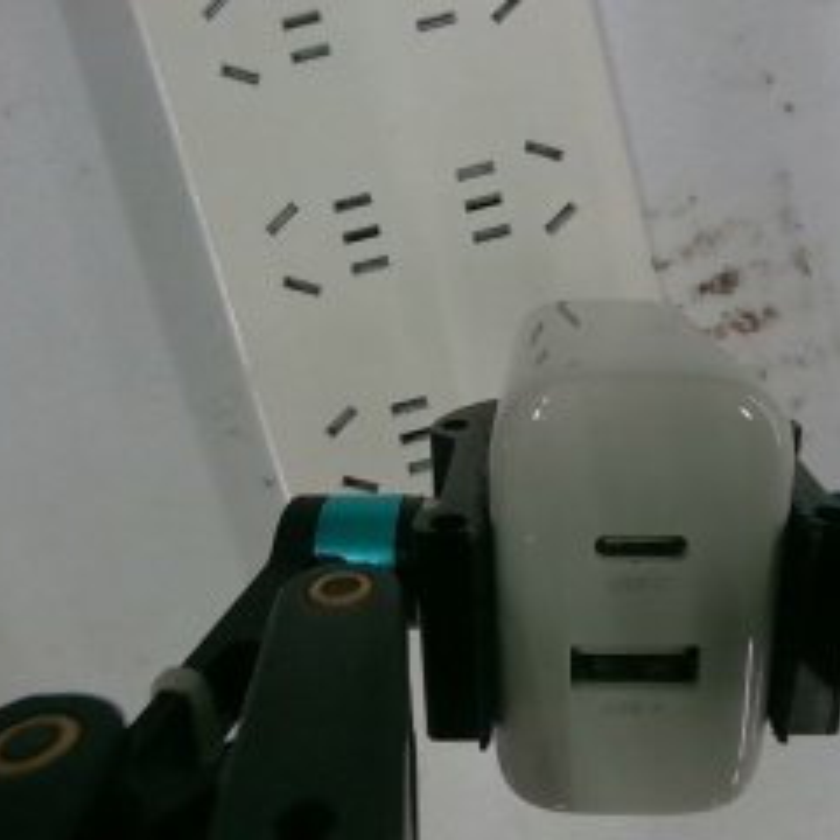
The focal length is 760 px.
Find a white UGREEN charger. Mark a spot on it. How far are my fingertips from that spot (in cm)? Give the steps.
Where the fingertips would meet: at (587, 463), depth: about 11.2 cm
White UGREEN charger: at (645, 460), depth: about 7.6 cm
Ahead = object depth - fingertip depth = 7.6 - 11.2 = -3.6 cm
Right of the fingertips: about 0.3 cm
Down from the fingertips: about -0.2 cm
Total distance = sqrt(ahead^2 + right^2 + down^2) = sqrt((-3.6)^2 + 0.3^2 + (-0.2)^2) = 3.6 cm
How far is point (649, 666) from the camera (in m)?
0.082
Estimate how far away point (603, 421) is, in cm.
7.5
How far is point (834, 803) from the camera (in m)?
0.205
